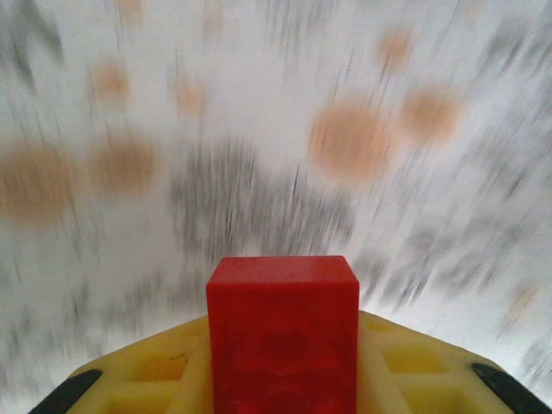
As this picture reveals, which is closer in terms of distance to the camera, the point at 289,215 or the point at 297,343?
the point at 297,343

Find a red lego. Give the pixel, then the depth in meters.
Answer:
[283, 332], 0.069 meters

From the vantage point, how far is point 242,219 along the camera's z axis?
0.154 metres

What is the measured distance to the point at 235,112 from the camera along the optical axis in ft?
0.519

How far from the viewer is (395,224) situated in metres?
0.159

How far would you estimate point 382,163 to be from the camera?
0.161 m

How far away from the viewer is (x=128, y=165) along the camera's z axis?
15.2 centimetres

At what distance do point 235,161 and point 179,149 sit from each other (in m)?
0.026

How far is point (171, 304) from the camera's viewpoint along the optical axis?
14.8cm

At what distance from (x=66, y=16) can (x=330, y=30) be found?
0.413ft

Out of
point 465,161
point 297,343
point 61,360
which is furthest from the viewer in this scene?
point 465,161

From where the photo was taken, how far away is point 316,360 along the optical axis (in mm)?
70

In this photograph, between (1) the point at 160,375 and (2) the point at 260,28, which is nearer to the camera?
(1) the point at 160,375

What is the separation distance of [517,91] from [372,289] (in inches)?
4.93

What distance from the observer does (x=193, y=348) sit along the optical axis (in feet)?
0.236

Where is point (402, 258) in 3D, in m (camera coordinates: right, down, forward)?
(0.058, 0.024, 0.157)

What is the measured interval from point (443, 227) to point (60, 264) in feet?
0.578

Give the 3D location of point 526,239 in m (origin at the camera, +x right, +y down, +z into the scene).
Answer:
(0.121, 0.016, 0.162)
